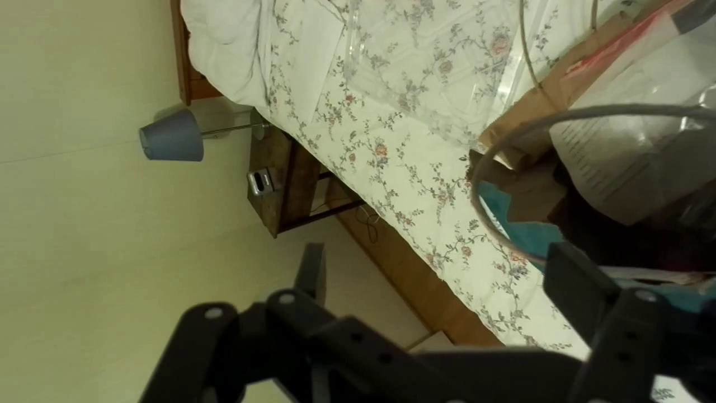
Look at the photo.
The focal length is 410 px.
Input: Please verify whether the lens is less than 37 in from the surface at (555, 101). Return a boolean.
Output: true
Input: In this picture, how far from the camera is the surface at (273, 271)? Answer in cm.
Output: 223.3
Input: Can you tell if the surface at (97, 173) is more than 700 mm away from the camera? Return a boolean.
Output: true
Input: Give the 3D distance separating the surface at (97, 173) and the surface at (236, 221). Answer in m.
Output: 0.809
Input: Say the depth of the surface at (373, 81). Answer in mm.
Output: 826
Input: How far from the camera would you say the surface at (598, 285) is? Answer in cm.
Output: 12.6
